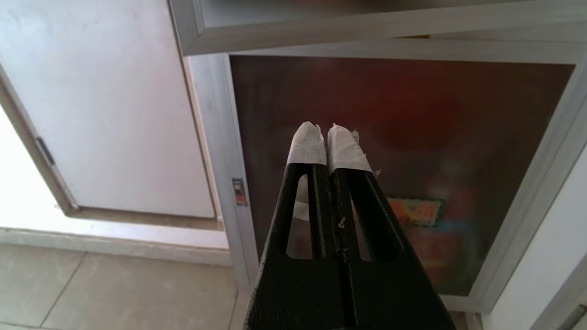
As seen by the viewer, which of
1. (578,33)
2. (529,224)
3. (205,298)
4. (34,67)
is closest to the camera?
(578,33)

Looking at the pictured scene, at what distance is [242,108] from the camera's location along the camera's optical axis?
2.436ft

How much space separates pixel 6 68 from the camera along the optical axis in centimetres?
103.1

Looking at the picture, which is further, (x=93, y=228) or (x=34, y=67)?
(x=93, y=228)

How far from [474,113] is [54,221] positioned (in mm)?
1387

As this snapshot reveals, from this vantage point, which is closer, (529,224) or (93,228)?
(529,224)

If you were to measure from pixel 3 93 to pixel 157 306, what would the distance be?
78.3 cm

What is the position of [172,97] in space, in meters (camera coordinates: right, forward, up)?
(-0.313, 1.012, 0.173)

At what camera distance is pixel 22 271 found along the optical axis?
140.9 cm

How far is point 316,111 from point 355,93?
7.8cm

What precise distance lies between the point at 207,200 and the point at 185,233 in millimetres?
176

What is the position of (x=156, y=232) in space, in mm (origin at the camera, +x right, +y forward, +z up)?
(-471, 1353, -230)

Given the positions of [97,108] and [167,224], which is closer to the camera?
[97,108]

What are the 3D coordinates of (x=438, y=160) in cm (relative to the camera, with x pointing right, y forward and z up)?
(27.6, 75.5, 0.9)

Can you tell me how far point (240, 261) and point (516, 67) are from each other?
0.78 m

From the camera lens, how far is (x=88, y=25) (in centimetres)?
91.2

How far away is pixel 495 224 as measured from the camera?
2.753 ft

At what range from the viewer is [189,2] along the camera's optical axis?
0.46 m

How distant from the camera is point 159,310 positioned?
1289 mm

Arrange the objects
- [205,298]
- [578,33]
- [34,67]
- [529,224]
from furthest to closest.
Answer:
[205,298] → [34,67] → [529,224] → [578,33]

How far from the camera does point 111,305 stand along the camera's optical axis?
130.2 cm

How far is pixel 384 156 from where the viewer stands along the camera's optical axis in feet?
2.53

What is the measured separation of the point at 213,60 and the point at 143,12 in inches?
12.39
